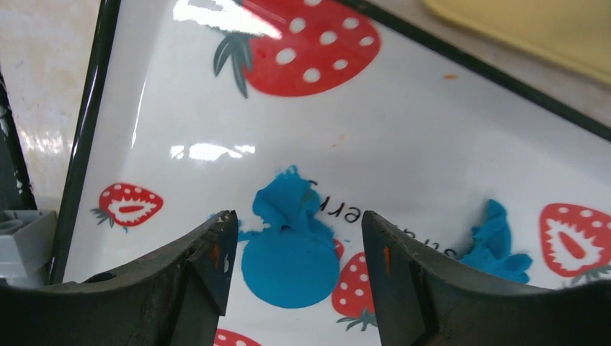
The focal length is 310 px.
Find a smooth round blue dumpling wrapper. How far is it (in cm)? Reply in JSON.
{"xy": [289, 261], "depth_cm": 20.1}
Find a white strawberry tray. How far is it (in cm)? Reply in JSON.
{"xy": [414, 140], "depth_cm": 17.3}
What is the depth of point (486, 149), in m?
0.173
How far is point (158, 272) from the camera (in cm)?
7.7
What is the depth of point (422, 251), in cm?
9.5
